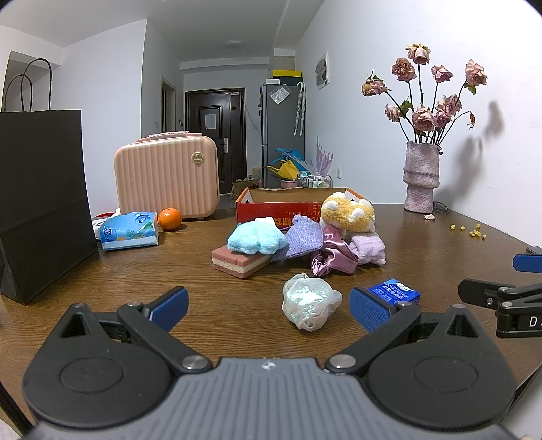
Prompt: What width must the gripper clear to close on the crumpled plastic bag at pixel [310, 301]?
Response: I'd say 6.2 centimeters.

